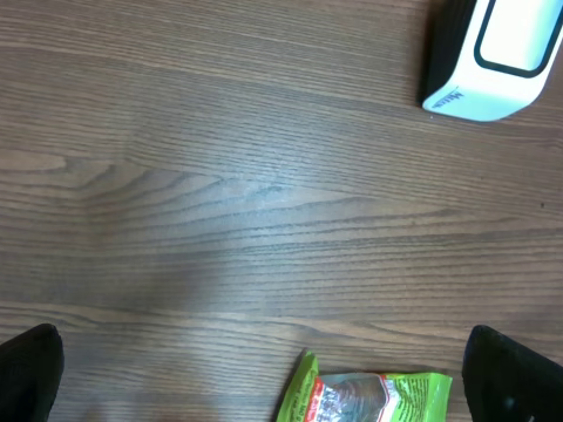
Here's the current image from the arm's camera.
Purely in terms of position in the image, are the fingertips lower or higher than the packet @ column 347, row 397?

higher

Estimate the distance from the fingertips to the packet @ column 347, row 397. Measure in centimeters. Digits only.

31

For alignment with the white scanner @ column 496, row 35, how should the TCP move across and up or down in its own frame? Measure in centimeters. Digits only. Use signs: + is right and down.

+20, -7

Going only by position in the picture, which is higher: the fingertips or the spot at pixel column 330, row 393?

the fingertips

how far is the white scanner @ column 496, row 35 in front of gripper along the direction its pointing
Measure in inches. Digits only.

11

